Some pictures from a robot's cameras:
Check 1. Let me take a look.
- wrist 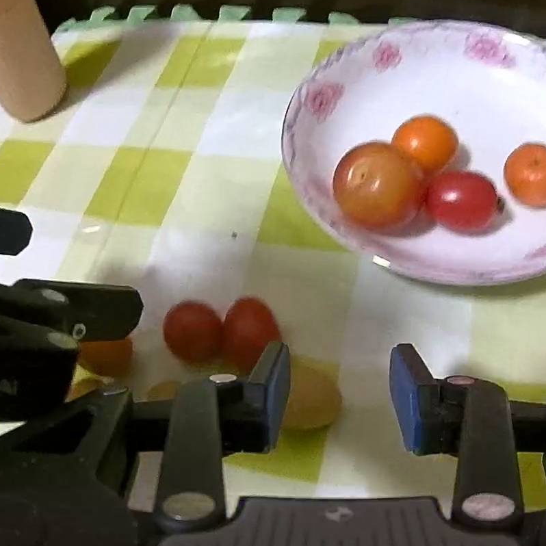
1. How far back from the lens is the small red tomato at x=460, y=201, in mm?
Approx. 228 millimetres
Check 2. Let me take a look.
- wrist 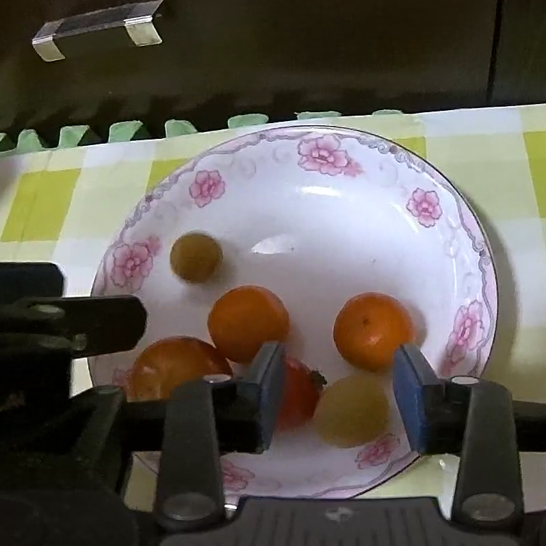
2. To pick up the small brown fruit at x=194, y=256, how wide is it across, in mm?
Approx. 27 millimetres
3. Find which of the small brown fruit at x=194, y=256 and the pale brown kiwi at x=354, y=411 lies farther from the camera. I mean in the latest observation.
The small brown fruit
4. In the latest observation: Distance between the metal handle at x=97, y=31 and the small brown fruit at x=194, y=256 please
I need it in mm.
Approx. 141 millimetres
